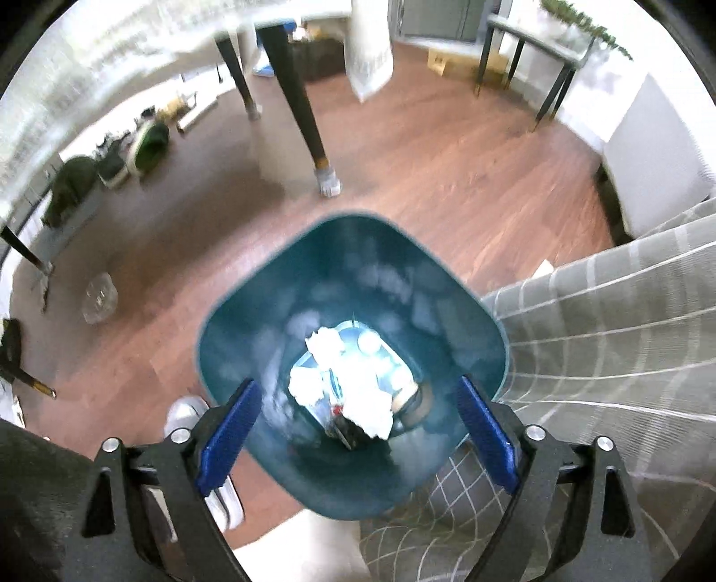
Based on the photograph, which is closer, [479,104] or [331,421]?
[331,421]

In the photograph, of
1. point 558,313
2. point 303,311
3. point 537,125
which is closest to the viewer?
point 558,313

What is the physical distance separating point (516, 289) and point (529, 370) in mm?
80

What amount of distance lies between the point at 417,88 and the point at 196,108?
0.95 m

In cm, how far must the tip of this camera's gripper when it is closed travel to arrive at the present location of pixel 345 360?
36.2

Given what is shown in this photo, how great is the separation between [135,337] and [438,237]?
750 millimetres

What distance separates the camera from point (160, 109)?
76.4 cm

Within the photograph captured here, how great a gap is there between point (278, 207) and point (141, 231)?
1.456 ft

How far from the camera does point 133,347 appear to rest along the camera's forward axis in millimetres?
481

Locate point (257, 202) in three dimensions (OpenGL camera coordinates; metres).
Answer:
(-0.250, 0.248, -0.625)

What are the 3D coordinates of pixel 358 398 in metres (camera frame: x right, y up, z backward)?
(0.002, -0.139, -0.379)

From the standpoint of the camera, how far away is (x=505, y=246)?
0.59m

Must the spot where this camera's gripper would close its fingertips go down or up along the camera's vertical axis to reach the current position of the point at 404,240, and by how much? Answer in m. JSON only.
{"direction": "up", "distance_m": 0.094}

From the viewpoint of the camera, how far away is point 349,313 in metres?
0.49

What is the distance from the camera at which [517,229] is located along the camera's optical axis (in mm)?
611

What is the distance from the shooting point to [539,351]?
207 mm

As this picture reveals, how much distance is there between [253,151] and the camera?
0.71 m

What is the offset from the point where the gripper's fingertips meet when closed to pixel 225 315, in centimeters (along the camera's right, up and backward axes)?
(-12.2, 2.4, -10.2)

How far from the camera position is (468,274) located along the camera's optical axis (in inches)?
22.01

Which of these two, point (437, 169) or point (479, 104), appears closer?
point (437, 169)

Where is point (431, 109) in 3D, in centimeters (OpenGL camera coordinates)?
(27.6, 72.2, -81.8)

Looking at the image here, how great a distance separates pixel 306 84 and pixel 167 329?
3.577 ft

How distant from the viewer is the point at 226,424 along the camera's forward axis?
77 millimetres

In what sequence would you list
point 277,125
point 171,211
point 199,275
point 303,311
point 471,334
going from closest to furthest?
point 471,334 < point 303,311 < point 199,275 < point 171,211 < point 277,125

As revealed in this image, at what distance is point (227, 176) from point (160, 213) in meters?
0.23

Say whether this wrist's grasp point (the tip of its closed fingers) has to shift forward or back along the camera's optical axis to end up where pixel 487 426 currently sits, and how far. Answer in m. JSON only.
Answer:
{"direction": "back", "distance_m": 0.052}

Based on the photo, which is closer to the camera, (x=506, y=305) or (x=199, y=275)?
(x=506, y=305)
